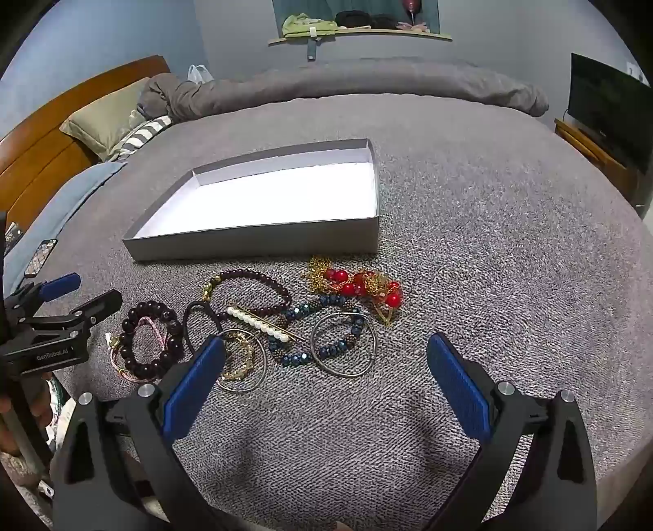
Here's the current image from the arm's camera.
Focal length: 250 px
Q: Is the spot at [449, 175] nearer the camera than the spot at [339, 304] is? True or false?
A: false
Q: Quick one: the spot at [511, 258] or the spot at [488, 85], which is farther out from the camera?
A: spot at [488, 85]
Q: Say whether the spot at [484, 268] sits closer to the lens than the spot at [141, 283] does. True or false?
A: true
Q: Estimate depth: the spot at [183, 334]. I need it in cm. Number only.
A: 18.5
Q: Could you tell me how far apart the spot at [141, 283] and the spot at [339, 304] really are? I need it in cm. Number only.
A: 21.3
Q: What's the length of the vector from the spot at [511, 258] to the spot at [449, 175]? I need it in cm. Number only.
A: 14.6
